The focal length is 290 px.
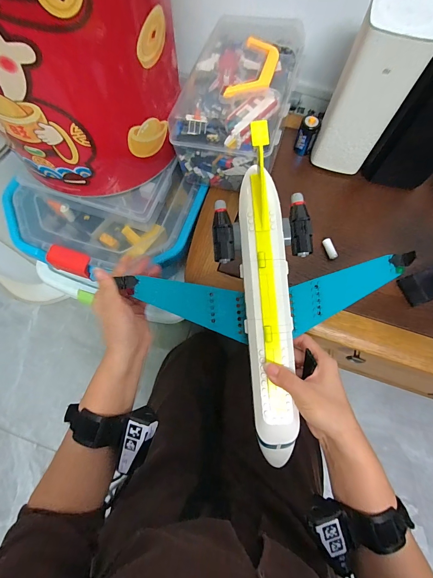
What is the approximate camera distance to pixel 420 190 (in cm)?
50.0

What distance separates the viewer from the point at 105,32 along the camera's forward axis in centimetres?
33.1

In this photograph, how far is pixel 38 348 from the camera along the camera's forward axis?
2.743 ft

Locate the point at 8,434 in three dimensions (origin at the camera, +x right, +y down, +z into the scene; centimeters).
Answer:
(-54.0, 37.7, 76.3)

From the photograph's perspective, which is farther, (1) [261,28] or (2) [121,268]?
(1) [261,28]

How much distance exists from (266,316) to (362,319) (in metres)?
0.19

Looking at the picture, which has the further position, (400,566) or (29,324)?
(29,324)

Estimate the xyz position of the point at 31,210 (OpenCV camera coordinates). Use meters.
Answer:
(-0.326, -0.138, 0.519)

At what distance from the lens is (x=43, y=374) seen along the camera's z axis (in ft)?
2.67

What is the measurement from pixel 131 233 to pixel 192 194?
0.418 feet

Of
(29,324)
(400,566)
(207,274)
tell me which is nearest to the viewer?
(400,566)

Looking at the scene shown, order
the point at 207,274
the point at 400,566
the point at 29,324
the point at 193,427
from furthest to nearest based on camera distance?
the point at 29,324 > the point at 193,427 > the point at 207,274 > the point at 400,566

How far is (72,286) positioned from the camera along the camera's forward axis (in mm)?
610

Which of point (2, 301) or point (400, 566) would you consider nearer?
point (400, 566)

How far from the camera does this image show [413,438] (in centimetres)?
76.7

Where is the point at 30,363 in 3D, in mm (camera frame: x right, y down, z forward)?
(-517, 207, 819)

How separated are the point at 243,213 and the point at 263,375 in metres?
0.18

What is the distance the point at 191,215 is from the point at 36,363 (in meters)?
0.65

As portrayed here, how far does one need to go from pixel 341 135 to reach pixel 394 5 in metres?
0.14

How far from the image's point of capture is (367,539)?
11.21 inches

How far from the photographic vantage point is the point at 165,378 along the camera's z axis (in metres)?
0.66

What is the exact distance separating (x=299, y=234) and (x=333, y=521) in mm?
291

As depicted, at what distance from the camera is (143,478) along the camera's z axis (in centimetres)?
46.9
